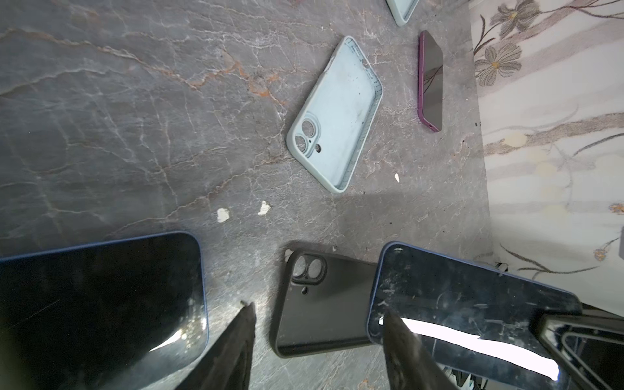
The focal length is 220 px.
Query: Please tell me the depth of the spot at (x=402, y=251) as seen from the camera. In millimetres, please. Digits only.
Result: 159
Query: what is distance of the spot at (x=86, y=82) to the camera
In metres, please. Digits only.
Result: 0.109
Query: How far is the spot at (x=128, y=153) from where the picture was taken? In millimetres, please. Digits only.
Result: 118
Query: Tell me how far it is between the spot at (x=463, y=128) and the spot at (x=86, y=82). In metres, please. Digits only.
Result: 0.569
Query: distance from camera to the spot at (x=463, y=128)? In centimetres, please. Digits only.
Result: 47.3
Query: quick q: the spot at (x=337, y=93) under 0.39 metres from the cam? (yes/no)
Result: Yes
